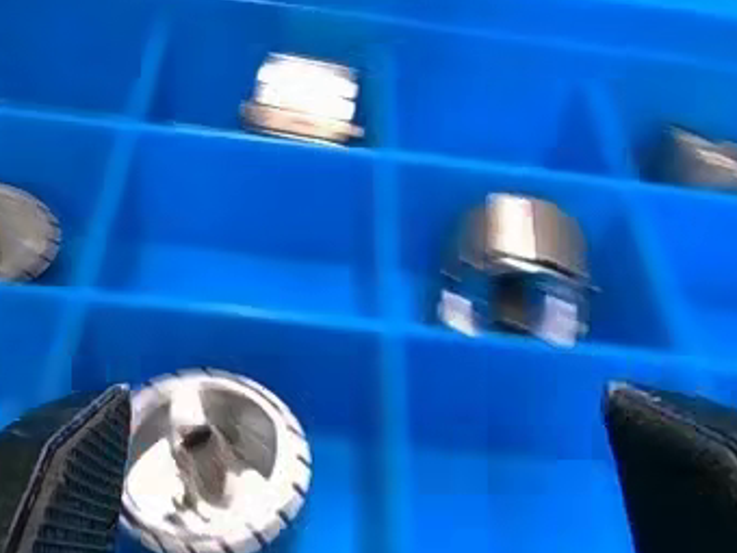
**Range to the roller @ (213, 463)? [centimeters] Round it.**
approximately 13cm

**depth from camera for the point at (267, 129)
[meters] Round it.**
approximately 0.19m

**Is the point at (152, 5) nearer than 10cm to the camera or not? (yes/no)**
no

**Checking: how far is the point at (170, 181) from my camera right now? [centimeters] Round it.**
approximately 18cm

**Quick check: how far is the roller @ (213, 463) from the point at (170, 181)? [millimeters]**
approximately 68mm

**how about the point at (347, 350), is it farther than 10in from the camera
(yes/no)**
no

